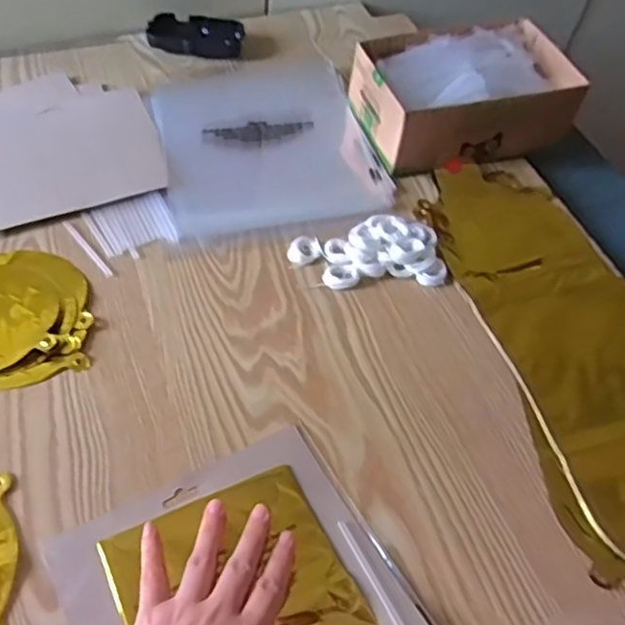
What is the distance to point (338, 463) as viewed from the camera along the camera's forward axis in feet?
1.473

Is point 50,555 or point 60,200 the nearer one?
point 50,555

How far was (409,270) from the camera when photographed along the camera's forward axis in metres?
0.562

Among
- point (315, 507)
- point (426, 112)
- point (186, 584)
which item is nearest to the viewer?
point (186, 584)

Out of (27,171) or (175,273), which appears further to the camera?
(27,171)

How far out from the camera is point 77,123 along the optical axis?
65.2cm

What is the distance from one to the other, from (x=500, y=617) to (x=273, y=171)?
1.437 ft

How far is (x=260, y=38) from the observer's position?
2.550 feet

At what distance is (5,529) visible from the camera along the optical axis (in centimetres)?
38.8

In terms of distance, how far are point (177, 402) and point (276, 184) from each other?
267 mm

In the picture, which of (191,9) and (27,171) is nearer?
(27,171)

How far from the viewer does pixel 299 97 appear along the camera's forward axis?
70.7cm

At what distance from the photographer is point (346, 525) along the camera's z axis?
0.417m

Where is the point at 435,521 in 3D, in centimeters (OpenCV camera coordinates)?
(8.2, 14.2, 43.2)

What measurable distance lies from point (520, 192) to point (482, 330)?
0.169 metres

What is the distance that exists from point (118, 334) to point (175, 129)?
0.854 ft

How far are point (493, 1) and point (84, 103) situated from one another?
0.702m

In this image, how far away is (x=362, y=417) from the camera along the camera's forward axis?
476mm

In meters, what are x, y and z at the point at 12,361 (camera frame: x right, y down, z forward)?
(-0.236, 0.039, 0.469)

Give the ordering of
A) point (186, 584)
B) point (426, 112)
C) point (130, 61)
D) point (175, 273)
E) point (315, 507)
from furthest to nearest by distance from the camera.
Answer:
point (130, 61) → point (426, 112) → point (175, 273) → point (315, 507) → point (186, 584)

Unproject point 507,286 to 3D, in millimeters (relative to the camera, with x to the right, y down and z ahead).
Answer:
(159, -20, 557)

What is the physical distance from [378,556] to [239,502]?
0.097m

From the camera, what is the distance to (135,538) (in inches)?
15.30
